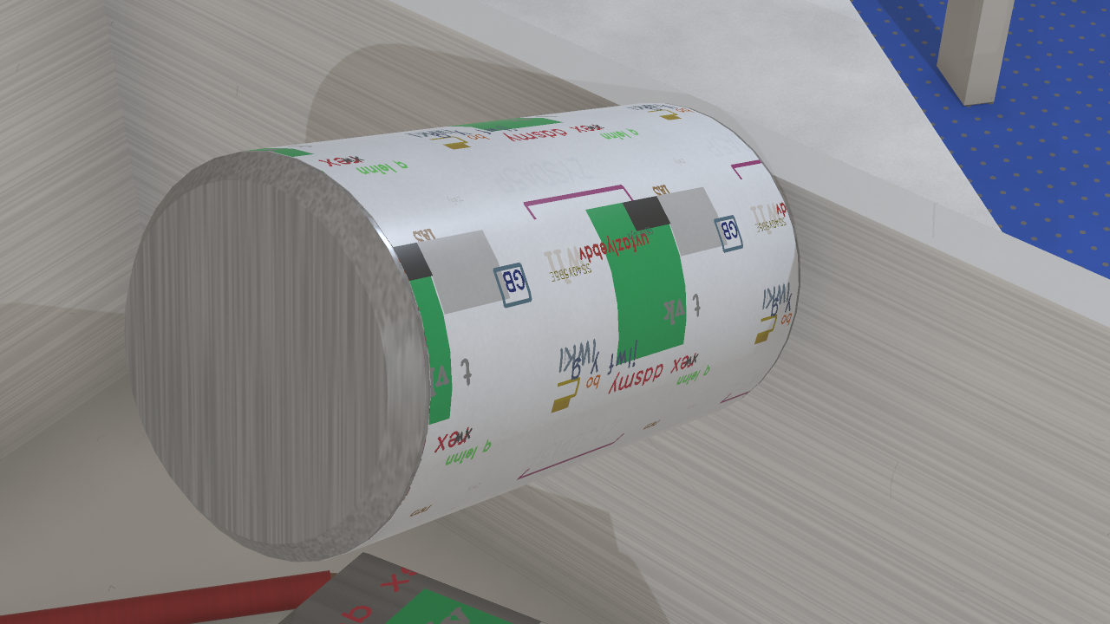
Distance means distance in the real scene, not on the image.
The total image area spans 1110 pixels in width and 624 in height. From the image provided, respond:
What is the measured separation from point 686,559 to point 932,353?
0.367ft

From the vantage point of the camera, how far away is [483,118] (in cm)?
41.6

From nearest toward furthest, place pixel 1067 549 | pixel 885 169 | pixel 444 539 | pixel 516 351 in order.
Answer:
pixel 516 351 → pixel 1067 549 → pixel 444 539 → pixel 885 169

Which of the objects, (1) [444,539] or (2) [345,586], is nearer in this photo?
(2) [345,586]

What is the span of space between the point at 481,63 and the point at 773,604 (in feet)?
0.481

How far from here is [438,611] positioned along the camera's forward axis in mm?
401

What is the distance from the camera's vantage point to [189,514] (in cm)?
52.2

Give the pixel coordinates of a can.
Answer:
(448, 314)

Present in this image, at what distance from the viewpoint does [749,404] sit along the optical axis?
408 millimetres

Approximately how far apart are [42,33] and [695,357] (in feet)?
0.756

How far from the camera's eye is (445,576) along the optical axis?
0.505 meters

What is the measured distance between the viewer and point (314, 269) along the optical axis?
0.276m

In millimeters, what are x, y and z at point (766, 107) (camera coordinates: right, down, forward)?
(79, -77, 687)

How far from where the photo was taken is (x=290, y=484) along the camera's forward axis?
0.940 ft

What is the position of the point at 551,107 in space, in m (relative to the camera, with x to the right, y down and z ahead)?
(-0.001, -0.045, 0.399)

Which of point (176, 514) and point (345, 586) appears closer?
point (345, 586)

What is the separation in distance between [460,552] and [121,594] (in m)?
0.093

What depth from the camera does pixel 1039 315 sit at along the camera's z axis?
1.123 feet
